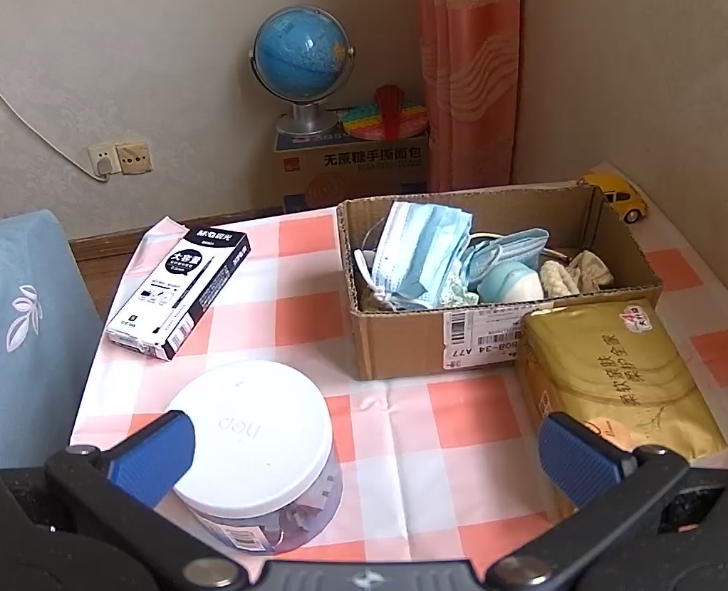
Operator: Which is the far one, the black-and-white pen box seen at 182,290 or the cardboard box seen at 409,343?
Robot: the black-and-white pen box
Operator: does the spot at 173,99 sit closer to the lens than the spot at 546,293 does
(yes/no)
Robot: no
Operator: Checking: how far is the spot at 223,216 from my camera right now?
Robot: 143.6 cm
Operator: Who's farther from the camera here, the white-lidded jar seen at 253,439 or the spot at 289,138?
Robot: the spot at 289,138
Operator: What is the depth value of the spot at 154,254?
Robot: 51.9 cm
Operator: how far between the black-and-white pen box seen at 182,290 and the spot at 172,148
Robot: 97.8 cm
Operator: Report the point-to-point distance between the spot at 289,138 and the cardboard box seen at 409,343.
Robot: 88.4 cm
